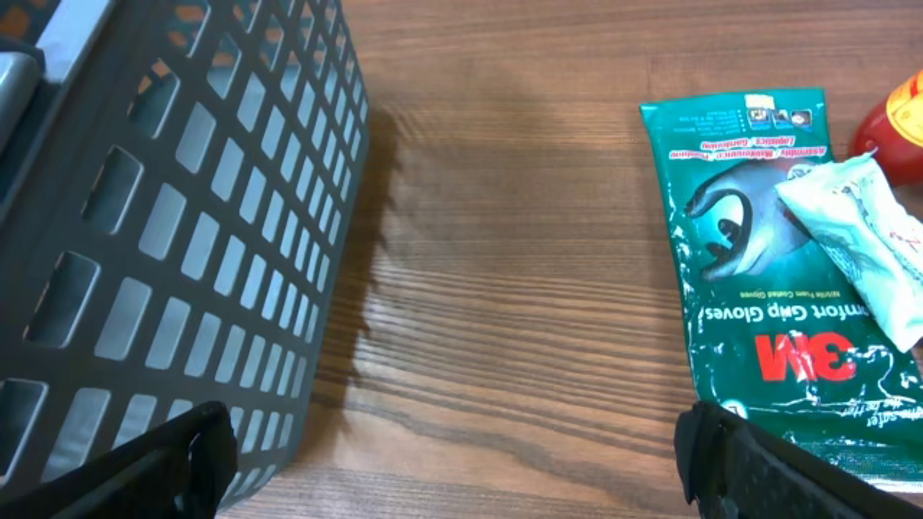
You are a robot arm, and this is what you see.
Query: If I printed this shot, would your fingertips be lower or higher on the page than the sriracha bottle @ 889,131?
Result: lower
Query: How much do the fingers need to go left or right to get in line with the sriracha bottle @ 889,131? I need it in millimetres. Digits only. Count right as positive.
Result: 297
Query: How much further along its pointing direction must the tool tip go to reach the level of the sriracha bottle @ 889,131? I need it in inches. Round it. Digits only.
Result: 10
